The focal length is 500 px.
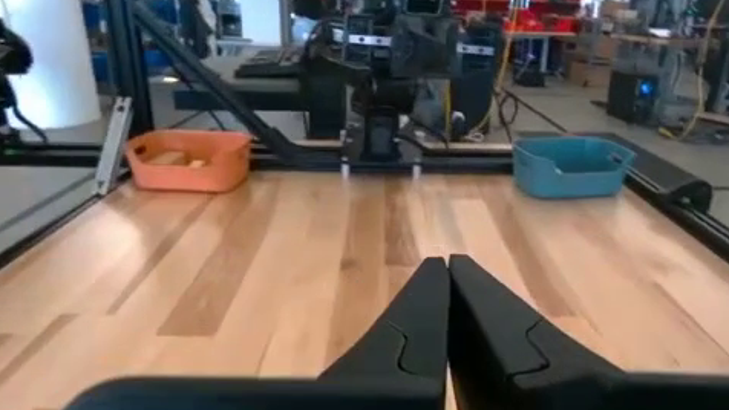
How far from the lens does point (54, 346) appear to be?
38.2 cm

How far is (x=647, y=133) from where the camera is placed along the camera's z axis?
11.955ft

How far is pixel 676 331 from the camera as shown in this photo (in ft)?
1.254

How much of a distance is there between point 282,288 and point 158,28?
492 mm

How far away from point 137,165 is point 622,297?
0.604 meters

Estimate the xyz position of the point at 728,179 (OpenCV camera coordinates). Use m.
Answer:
(2.197, -0.152, 2.836)

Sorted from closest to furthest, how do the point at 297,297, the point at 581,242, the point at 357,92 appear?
the point at 297,297
the point at 581,242
the point at 357,92

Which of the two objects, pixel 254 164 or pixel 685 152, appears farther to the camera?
pixel 685 152

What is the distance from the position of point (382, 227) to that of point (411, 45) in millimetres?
205

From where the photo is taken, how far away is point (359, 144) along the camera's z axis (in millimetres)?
768

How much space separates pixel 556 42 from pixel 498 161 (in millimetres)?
3982

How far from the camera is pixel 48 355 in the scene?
14.69 inches

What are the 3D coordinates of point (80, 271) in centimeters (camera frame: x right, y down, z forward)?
(-26.8, 6.3, 48.3)

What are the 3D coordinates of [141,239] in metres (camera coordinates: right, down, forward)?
(-0.239, 0.037, 0.546)

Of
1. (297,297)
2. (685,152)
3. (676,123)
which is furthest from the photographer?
(676,123)

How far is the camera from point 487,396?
0.068 meters

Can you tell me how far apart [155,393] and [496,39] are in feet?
1.974

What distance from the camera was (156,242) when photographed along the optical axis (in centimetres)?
53.8

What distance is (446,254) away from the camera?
505 millimetres

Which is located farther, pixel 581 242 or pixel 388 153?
pixel 388 153

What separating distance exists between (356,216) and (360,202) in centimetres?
4.5

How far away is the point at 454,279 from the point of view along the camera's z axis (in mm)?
90

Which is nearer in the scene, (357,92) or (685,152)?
(357,92)
